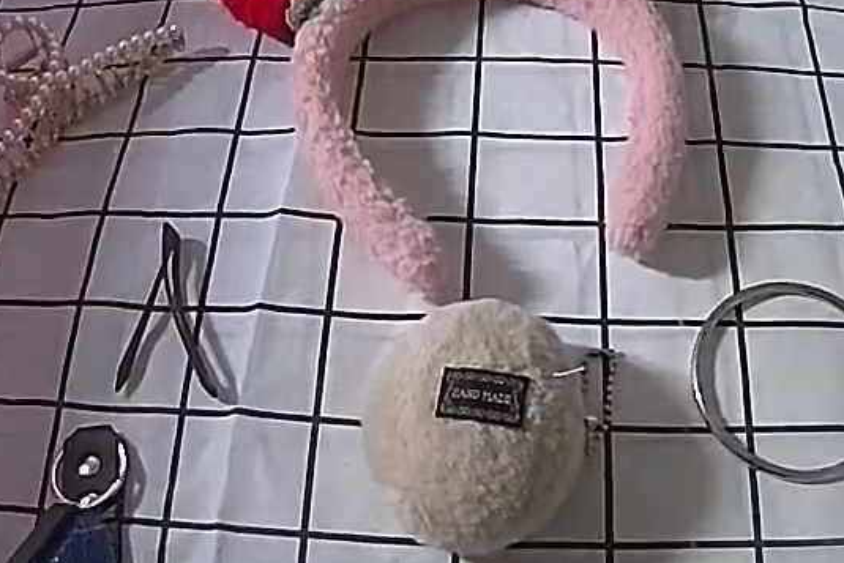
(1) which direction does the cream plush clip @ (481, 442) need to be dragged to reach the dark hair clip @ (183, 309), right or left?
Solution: Left
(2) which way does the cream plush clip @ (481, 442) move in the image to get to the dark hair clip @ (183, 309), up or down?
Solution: Up
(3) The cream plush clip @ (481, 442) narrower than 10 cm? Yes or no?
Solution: Yes
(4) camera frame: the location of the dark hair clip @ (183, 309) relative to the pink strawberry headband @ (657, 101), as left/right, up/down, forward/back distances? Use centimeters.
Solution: 17.1 cm left / 7.6 cm down / 1.7 cm back
